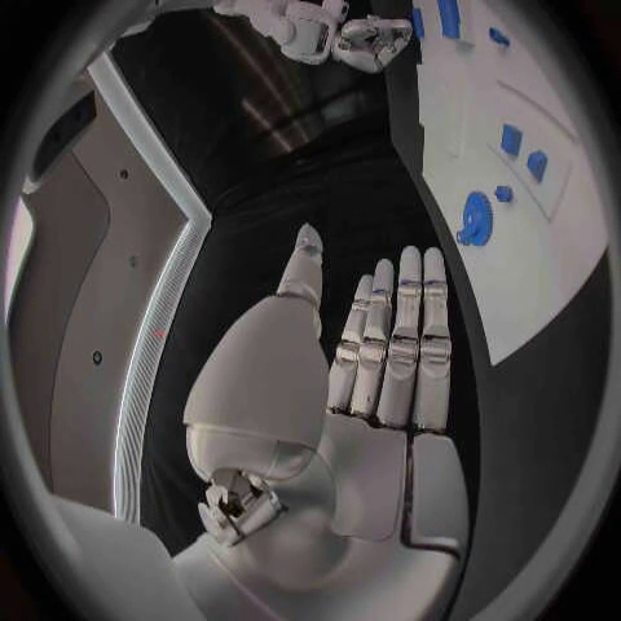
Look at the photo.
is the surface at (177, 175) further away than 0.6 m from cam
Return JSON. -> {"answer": true}
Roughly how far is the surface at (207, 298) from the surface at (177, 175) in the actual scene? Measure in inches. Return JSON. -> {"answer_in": 41.1}
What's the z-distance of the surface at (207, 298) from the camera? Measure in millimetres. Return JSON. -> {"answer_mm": 1125}
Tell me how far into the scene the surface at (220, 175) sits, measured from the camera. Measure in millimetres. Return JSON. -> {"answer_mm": 1233}
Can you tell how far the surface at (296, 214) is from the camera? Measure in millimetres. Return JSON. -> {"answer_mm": 1054}
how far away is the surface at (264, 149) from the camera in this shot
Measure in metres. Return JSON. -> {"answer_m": 1.053}
